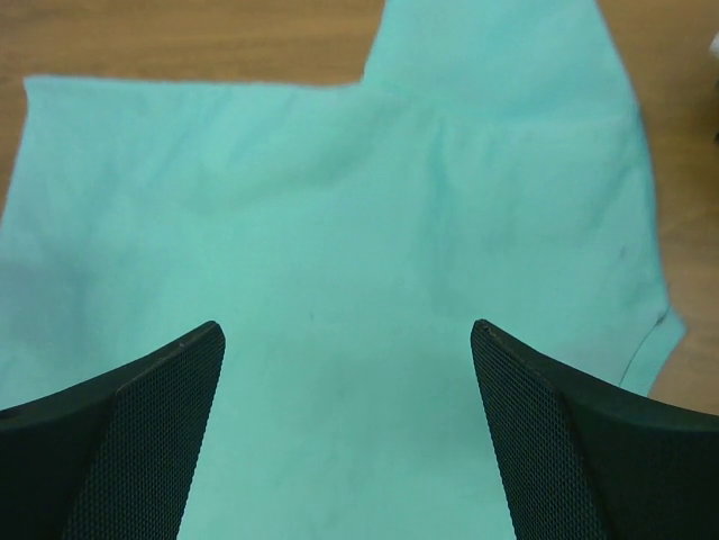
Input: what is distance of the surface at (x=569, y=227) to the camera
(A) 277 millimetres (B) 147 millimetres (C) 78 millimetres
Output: (A) 277 millimetres
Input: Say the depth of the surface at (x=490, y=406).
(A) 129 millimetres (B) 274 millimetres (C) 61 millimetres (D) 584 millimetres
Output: (A) 129 millimetres
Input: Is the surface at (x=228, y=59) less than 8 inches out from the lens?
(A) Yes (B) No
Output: (B) No
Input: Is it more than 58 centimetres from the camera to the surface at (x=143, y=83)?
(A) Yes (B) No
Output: (B) No
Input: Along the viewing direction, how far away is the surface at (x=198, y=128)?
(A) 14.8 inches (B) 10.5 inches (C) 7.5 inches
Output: (A) 14.8 inches
